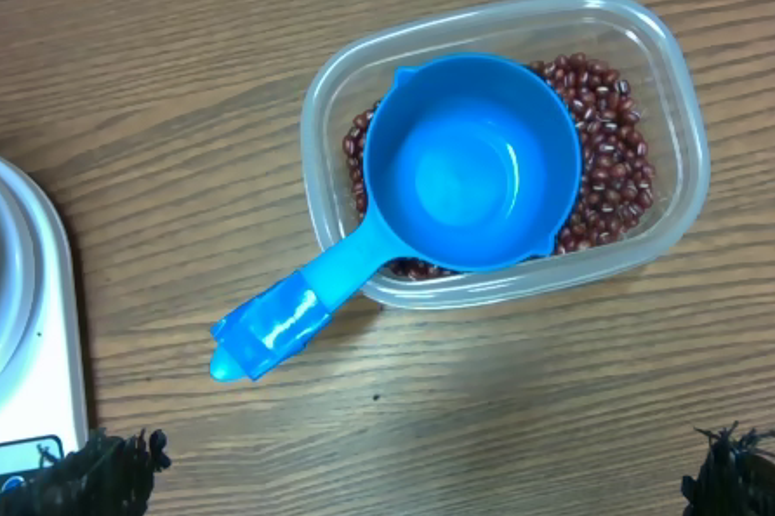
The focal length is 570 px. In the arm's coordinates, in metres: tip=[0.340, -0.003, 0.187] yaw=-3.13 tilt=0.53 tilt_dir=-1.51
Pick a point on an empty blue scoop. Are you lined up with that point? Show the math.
Empty blue scoop: at (466, 162)
Going straight down, the gripper lands at: (440, 372)
Gap right in the image: about 0.012 m
Gap up in the image: about 0.100 m
Image right, in the arm's axes = (cos(yaw), sin(yaw)) = (cos(-3.13), sin(-3.13)) = (-1.000, -0.012)
Image up, in the arm's axes = (-sin(yaw), cos(yaw)) = (0.012, -1.000)
Move = gap right * image right + gap up * image up = 0.012 * (-1.000, -0.012) + 0.100 * (0.012, -1.000) = (-0.011, -0.100) m
Goal = tip + move = (0.340, -0.003) + (-0.011, -0.100) = (0.329, -0.103) m
Length of the move = sqrt((-0.011)^2 + (-0.100)^2) = 0.101 m
Lined up (within 0.02 m)? 0.101 >= 0.02, so no
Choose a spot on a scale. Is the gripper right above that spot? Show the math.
Scale: at (25, 303)
Going straight down, the gripper lands at: (440, 372)
Gap right in the image: about -0.200 m
Gap up in the image: about 0.032 m
Image right, in the arm's axes = (cos(yaw), sin(yaw)) = (cos(-3.13), sin(-3.13)) = (-1.000, -0.012)
Image up, in the arm's axes = (-sin(yaw), cos(yaw)) = (0.012, -1.000)
Move = gap right * image right + gap up * image up = -0.200 * (-1.000, -0.012) + 0.032 * (0.012, -1.000) = (0.200, -0.030) m
Goal = tip + move = (0.340, -0.003) + (0.200, -0.030) = (0.540, -0.033) m
Length of the move = sqrt(0.200^2 + (-0.030)^2) = 0.202 m
Lined up (within 0.02 m)? 0.202 >= 0.02, so no
